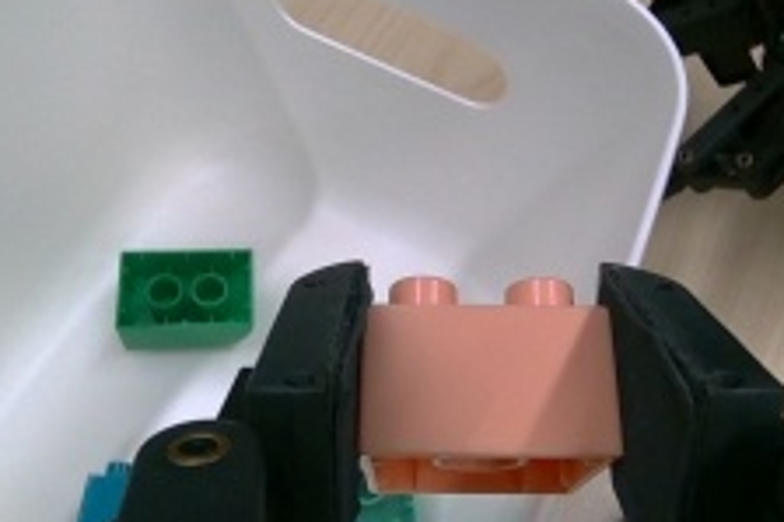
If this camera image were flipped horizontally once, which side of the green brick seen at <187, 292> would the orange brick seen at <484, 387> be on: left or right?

Left.

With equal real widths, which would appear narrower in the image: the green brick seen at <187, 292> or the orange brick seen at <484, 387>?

The green brick.

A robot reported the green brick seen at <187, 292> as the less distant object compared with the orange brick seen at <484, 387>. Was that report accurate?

No.

